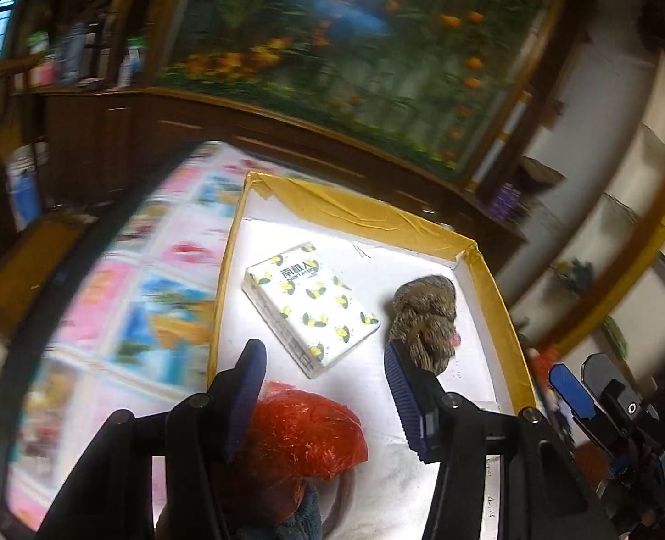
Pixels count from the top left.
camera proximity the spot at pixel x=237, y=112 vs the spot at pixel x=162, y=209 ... spot at pixel x=162, y=209
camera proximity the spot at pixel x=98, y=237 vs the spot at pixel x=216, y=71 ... spot at pixel x=98, y=237
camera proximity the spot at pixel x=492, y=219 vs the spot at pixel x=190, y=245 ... spot at pixel x=190, y=245
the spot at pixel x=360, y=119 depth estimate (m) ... 1.283
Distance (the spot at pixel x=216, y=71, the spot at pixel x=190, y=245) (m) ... 1.165
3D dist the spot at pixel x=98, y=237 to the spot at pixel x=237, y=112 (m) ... 1.083
